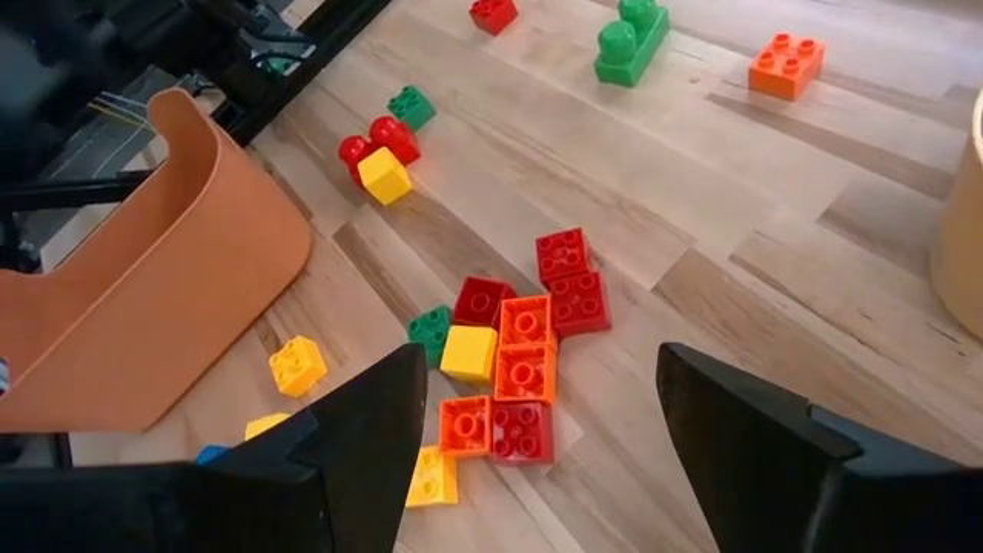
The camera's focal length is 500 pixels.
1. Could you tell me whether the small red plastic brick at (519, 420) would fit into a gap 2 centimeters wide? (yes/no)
no
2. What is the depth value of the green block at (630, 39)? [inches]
14.0
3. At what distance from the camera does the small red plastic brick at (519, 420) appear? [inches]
11.1
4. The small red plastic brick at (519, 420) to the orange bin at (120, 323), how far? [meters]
0.285
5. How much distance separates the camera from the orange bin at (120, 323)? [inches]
13.5
